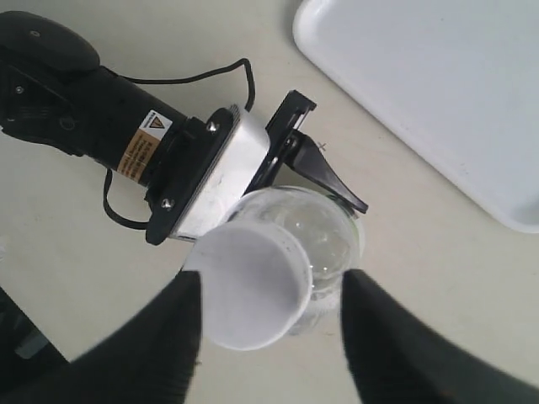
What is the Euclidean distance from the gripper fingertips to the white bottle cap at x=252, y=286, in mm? Around 9mm.
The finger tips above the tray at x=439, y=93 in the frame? No.
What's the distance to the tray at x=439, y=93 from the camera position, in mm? Around 333mm.
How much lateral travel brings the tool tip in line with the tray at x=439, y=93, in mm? 137mm right.
